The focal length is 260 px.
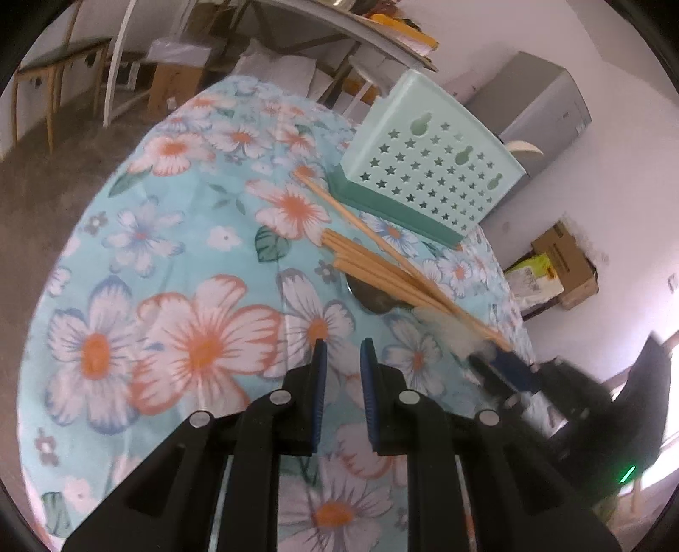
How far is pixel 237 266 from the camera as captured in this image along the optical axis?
13.3cm

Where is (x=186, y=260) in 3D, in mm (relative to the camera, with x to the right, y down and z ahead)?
(-79, -13, 117)

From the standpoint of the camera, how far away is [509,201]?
184.5 cm

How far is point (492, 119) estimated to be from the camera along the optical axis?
1.37 meters

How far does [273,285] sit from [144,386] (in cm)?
8.5

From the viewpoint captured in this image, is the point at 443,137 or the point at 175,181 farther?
the point at 443,137

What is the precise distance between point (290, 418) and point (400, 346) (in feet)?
0.37

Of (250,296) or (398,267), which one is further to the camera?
(398,267)

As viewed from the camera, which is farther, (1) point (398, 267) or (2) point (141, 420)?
(1) point (398, 267)

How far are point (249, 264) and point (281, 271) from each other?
0.02 m

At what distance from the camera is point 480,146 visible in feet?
0.69

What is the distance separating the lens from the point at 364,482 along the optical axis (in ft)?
0.33

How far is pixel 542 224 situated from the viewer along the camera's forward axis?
155.3 centimetres

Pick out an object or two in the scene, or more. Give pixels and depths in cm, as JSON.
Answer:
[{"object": "mint star-pierced utensil holder", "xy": [429, 170], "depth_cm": 22.8}, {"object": "round table", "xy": [178, 263], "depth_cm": 11.4}]

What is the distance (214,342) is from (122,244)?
0.07 m

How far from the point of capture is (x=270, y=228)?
0.535ft

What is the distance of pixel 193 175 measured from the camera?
5.79 inches

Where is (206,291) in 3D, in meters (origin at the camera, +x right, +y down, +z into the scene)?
(-0.065, 0.003, 0.115)
